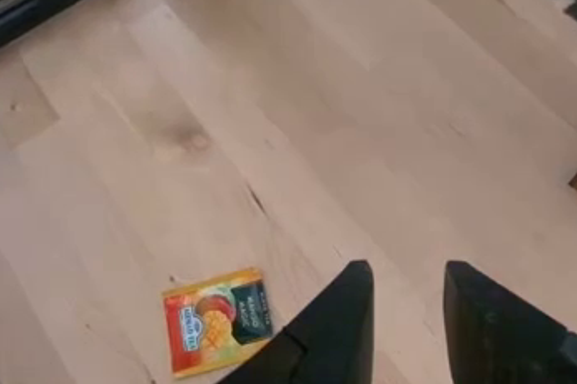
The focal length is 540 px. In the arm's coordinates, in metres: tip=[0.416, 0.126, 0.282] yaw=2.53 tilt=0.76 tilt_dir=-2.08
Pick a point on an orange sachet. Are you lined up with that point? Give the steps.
Orange sachet: at (218, 321)
Where the gripper would land if lowered straight down: (426, 381)
Error right in the picture: about -0.151 m
Error up in the picture: about 0.042 m
Picture right, in the arm's axes = (cos(yaw), sin(yaw)) = (cos(2.53), sin(2.53)) = (-0.819, 0.574)
Picture up, in the arm's axes = (-sin(yaw), cos(yaw)) = (-0.574, -0.819)
Move = error right * picture right + error up * picture up = -0.151 * (-0.819, 0.574) + 0.042 * (-0.574, -0.819) = (0.100, -0.121) m
Target = tip + move = (0.416, 0.126) + (0.100, -0.121) = (0.516, 0.005) m
Distance to move = sqrt(0.100^2 + (-0.121)^2) = 0.157 m
Lined up (within 0.02 m)? 0.157 >= 0.02, so no
